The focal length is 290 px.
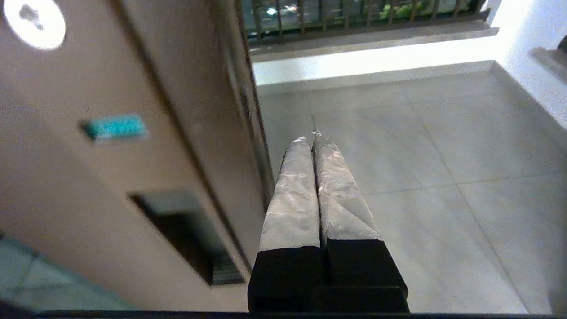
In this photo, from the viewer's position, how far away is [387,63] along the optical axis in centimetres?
181.8

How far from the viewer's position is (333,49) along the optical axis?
1722mm

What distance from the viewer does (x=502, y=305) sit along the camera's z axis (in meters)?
1.040

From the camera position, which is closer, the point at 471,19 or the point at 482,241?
the point at 482,241

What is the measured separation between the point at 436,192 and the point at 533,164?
51.9 centimetres

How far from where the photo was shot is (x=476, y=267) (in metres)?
1.132

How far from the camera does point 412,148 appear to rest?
5.031 ft

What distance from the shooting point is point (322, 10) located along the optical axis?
1718 millimetres

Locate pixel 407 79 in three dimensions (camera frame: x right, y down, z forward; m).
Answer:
(0.794, -0.514, 1.877)

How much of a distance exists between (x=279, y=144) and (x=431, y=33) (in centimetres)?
112.0

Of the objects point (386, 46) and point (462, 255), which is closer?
point (462, 255)

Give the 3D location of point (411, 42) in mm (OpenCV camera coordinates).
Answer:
(754, -690, 1726)

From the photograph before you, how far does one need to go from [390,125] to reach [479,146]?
0.457 m

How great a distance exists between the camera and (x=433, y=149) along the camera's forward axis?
151.7 cm

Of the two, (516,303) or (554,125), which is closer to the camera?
(516,303)

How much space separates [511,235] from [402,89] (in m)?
1.002

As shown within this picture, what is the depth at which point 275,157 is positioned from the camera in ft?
4.879
